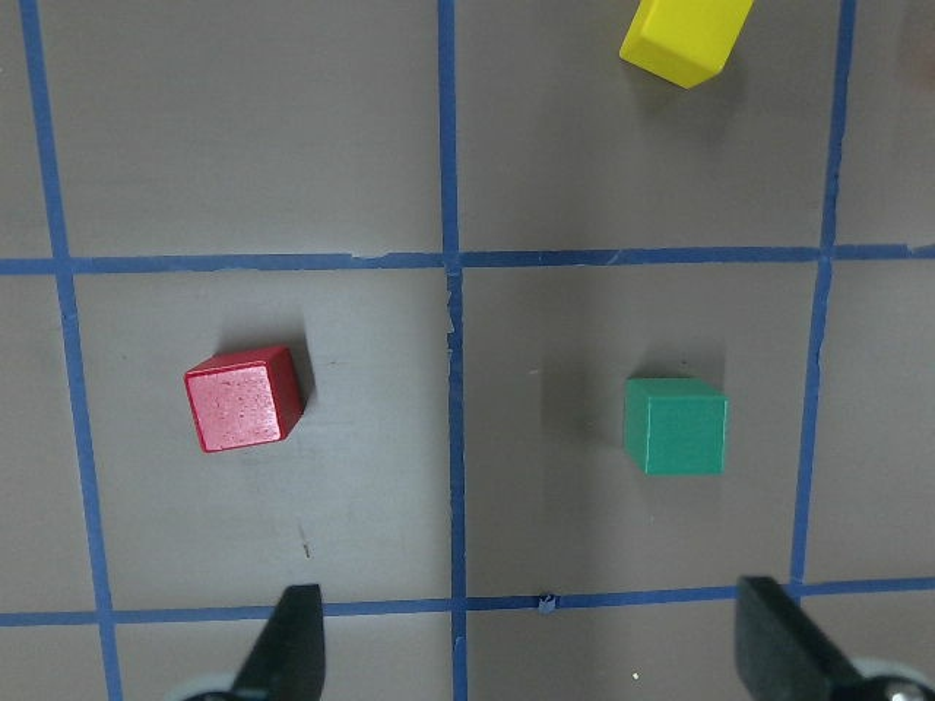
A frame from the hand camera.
Input: Scanning the picture right to left like Arabic text, which would you reach first, the green block near (677,416) or the red block near (244,400)?
1. the red block
2. the green block
Output: 2.
Input: Would turning the camera right reduce the error in centring the green block near (677,416)?
1. yes
2. no
Output: 1.
